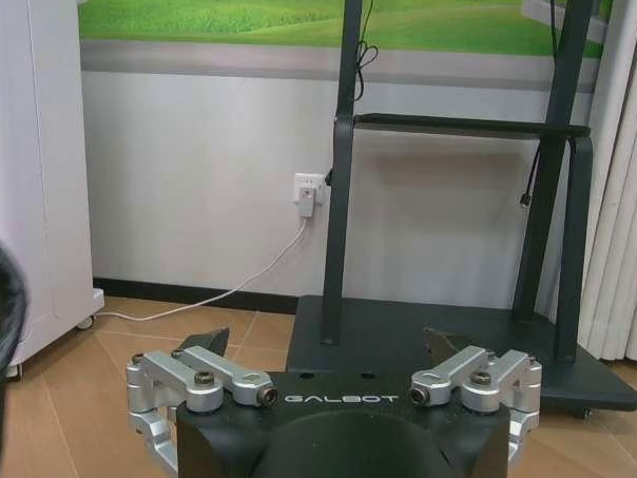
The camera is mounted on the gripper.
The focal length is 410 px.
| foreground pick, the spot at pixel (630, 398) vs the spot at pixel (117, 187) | the spot at pixel (630, 398) |
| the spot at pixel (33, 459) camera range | 65.6 centimetres |
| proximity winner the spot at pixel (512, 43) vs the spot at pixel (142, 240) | the spot at pixel (512, 43) |
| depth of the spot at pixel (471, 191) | 118.1 centimetres |
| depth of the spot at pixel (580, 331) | 107.8 centimetres |
